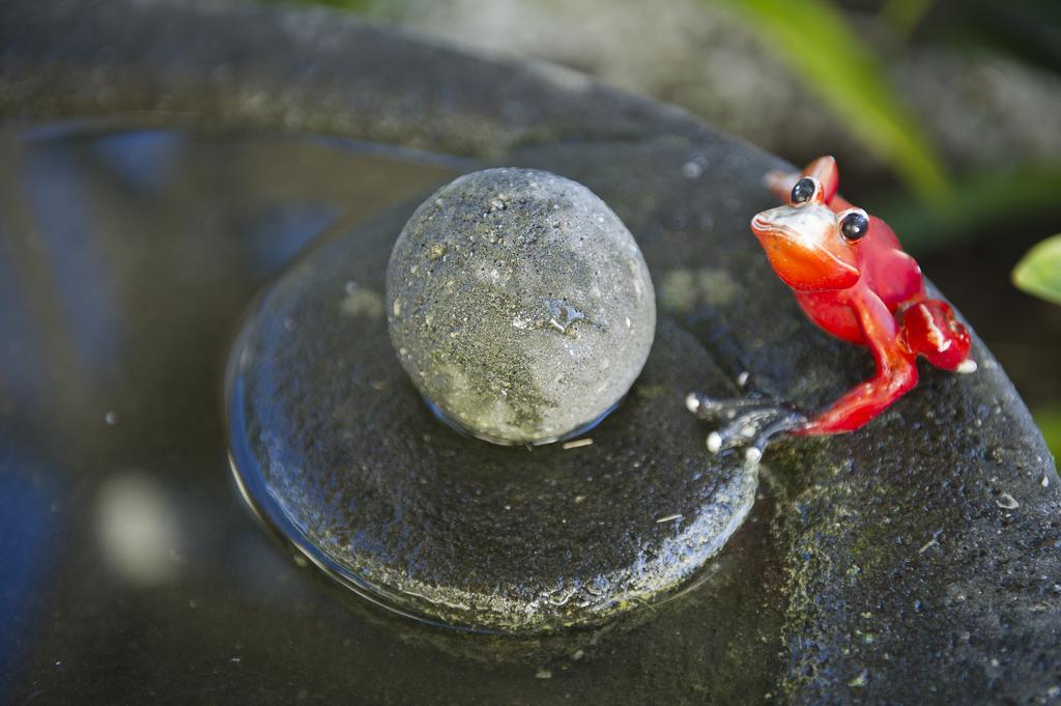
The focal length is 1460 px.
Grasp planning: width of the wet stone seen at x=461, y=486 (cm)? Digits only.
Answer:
12.2
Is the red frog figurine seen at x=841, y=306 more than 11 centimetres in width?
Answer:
no
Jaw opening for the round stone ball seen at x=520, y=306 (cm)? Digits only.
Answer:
6.3
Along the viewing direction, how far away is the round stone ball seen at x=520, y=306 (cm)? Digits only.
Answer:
32.1
